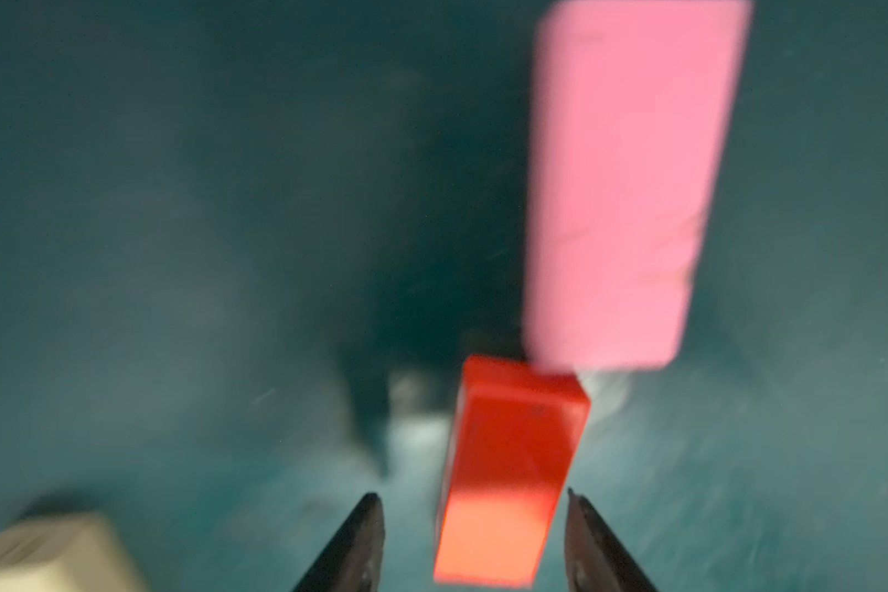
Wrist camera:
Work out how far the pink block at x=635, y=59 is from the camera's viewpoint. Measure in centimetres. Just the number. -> 5.7
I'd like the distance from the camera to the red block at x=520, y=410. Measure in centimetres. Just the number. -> 7.5
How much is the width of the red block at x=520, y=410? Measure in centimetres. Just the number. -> 2.6
